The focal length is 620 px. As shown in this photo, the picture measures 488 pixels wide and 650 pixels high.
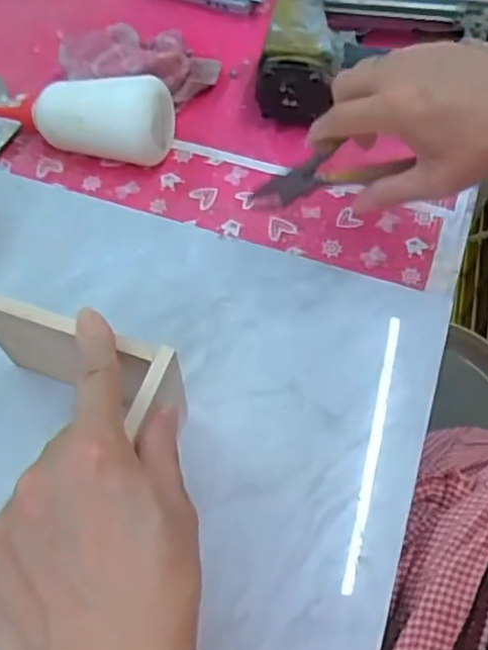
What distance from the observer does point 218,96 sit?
1.773 feet

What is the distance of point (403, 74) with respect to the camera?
0.372 metres

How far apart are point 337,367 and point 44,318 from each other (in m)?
0.184

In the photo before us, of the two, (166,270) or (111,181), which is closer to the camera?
(166,270)

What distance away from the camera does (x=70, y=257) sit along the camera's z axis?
44.4cm

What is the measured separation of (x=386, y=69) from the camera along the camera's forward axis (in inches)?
15.10

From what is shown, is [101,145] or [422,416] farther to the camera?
[101,145]

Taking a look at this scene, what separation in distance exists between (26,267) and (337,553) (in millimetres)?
281

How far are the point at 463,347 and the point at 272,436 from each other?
1.574 ft

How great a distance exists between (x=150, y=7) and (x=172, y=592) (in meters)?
0.580

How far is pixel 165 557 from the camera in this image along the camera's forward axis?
0.224 meters

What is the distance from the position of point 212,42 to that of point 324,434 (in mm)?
400

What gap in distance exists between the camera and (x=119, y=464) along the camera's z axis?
0.804 feet

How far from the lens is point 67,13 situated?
2.003 feet

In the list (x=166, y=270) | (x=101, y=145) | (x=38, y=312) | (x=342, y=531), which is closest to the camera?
(x=38, y=312)

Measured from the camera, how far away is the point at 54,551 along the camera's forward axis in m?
0.227

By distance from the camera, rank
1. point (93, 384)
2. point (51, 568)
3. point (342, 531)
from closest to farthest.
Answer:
1. point (51, 568)
2. point (93, 384)
3. point (342, 531)

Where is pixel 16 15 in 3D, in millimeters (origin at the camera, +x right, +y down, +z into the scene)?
(-218, -296, 598)

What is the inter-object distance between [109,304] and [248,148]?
18.5 centimetres

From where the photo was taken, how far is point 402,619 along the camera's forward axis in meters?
0.344

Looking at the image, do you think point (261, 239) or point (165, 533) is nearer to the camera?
point (165, 533)

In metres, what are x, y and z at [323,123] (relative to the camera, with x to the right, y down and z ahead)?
(0.053, -0.132, 0.406)

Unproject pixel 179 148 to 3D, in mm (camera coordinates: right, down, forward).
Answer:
(-53, -146, 512)
